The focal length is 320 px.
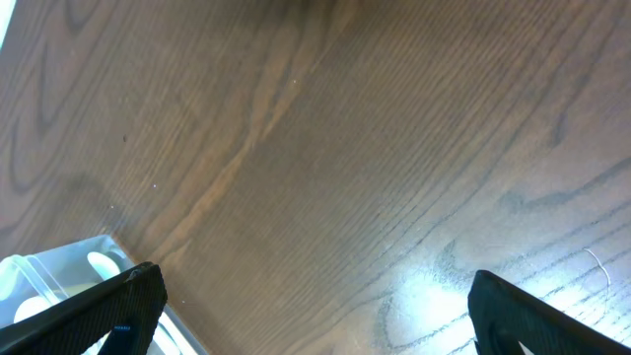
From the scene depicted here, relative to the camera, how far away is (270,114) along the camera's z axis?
0.293 meters

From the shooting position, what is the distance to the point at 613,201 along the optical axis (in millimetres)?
221

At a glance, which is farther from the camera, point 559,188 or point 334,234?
point 334,234

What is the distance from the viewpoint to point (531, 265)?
24.4cm

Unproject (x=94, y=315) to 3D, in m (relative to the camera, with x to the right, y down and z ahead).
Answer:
(-0.048, 0.031, 0.070)

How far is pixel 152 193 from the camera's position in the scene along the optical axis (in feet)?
1.166

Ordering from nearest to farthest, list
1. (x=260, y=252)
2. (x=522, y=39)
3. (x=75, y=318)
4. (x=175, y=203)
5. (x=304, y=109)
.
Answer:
(x=75, y=318) → (x=522, y=39) → (x=304, y=109) → (x=260, y=252) → (x=175, y=203)

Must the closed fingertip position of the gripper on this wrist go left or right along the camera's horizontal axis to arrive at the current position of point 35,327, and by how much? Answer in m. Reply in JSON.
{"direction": "left", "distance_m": 0.054}

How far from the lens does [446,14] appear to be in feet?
0.769

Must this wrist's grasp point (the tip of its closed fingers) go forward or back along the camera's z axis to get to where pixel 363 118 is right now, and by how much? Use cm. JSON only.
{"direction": "forward", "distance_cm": 17.2}

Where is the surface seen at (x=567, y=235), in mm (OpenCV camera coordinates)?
(188, 43, 233)

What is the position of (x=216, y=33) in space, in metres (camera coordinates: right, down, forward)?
(-0.090, -0.134, 0.298)

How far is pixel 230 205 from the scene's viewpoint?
32.4 cm

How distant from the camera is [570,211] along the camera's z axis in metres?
0.230

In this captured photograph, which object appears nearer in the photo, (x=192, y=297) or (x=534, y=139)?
(x=534, y=139)

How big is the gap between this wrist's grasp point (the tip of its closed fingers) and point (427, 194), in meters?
0.191

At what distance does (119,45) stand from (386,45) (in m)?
0.280

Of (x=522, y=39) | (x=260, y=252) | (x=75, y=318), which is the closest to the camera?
(x=75, y=318)

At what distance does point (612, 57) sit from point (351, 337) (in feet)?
0.976

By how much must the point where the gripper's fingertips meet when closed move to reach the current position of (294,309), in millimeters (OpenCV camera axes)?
(-18, 99, 226)

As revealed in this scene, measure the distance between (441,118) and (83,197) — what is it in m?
0.417

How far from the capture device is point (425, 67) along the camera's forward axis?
24.5 cm

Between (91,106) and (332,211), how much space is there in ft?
1.000

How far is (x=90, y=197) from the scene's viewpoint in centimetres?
38.9

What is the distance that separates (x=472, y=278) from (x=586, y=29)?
0.194m

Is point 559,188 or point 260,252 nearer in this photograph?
point 559,188
